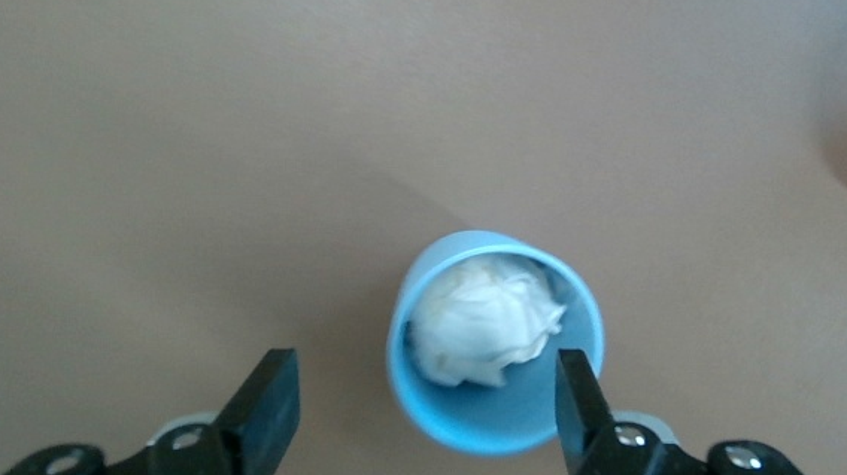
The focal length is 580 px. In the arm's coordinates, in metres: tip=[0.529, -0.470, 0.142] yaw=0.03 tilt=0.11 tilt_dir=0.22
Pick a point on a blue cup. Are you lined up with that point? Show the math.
Blue cup: at (473, 419)
Where the gripper would land: (417, 295)
Gap right in the picture ≈ 0.021 m
Gap up in the picture ≈ -0.050 m
Picture right, in the arm's axes = (cos(yaw), sin(yaw)) = (cos(0.03), sin(0.03)) = (1.000, 0.030)
Picture up, in the arm's axes = (-sin(yaw), cos(yaw)) = (-0.030, 1.000)
Move = gap right × picture right + gap up × picture up = 0.021 × (1.000, 0.030) + (-0.050) × (-0.030, 1.000) = (0.023, -0.049) m
Goal = tip + move = (0.529, -0.470) + (0.023, -0.049) = (0.552, -0.519) m
Length of the move = √(0.023² + (-0.049)²) = 0.054 m
Lined up (within 0.02 m)? 0.054 ≥ 0.02, so no
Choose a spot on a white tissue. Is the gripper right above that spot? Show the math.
White tissue: at (485, 317)
Where the gripper would land: (417, 295)
Gap right in the picture ≈ 0.028 m
Gap up in the picture ≈ -0.012 m
Picture right, in the arm's axes = (cos(yaw), sin(yaw)) = (cos(0.03), sin(0.03)) = (1.000, 0.030)
Picture up, in the arm's axes = (-sin(yaw), cos(yaw)) = (-0.030, 1.000)
Move = gap right × picture right + gap up × picture up = 0.028 × (1.000, 0.030) + (-0.012) × (-0.030, 1.000) = (0.028, -0.011) m
Goal = tip + move = (0.529, -0.470) + (0.028, -0.011) = (0.557, -0.481) m
Length of the move = √(0.028² + (-0.011)²) = 0.030 m
Lined up (within 0.02 m)? 0.030 ≥ 0.02, so no
